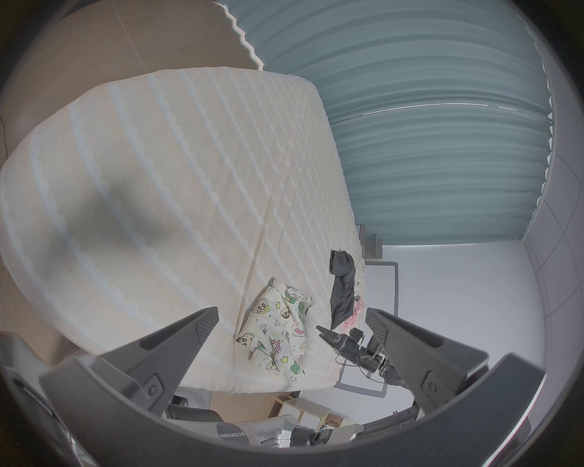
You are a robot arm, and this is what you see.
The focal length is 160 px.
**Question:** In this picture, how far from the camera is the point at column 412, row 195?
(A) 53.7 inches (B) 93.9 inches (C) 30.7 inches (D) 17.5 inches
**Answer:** A

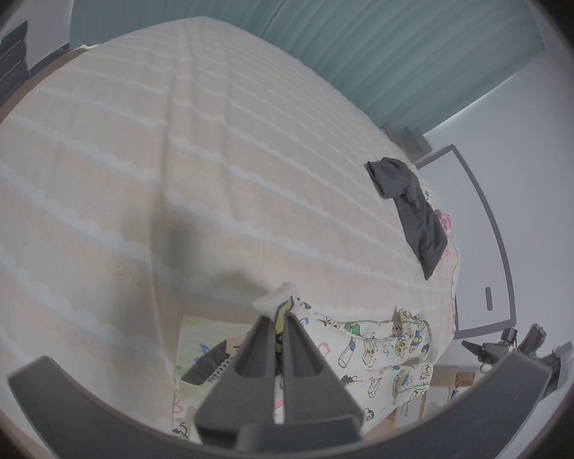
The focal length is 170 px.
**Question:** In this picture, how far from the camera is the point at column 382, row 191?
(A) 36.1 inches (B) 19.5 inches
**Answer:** B

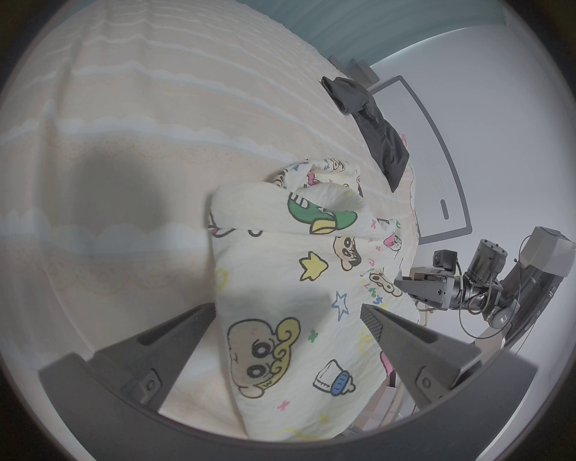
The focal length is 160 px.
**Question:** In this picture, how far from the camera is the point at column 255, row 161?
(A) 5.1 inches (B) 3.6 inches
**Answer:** A

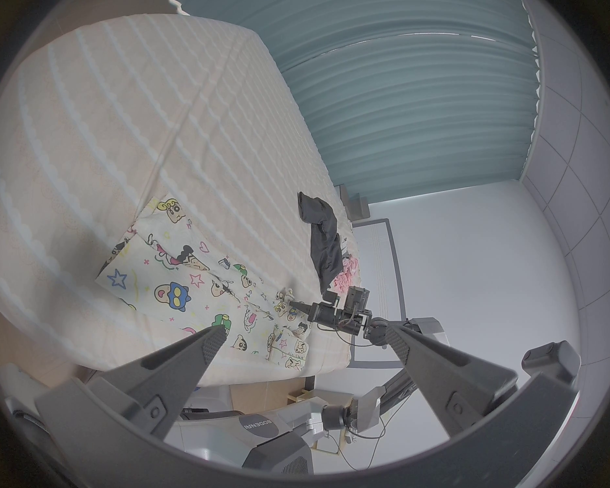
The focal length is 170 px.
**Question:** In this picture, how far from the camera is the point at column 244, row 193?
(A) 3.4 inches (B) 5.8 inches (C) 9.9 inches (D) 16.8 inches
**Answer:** D

